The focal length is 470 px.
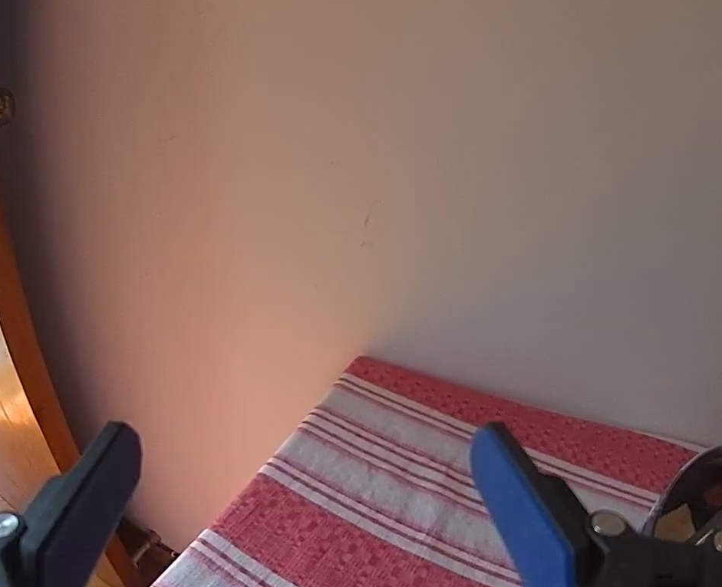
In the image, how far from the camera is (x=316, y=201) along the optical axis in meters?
0.37

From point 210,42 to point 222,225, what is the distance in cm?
16.5

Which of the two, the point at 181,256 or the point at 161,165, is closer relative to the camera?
the point at 161,165

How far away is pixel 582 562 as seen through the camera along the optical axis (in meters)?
0.07

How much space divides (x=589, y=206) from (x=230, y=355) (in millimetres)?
362

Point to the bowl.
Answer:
[693, 483]

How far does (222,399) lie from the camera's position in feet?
1.64

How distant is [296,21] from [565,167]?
21.7 cm

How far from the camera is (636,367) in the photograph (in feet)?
1.02

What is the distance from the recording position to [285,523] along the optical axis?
0.24 metres

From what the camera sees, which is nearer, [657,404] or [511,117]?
[511,117]

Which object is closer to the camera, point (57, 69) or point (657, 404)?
point (657, 404)

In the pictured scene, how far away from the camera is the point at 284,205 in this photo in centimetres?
37.8

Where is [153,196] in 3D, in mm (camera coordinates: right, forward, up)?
(-201, 422, 96)

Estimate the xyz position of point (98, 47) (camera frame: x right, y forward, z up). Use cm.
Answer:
(-24.9, 36.1, 24.6)

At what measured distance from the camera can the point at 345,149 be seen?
33.9 centimetres

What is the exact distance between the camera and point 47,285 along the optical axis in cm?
56.2

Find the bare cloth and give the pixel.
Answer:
[356,583]

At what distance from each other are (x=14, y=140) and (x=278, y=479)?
54.2cm
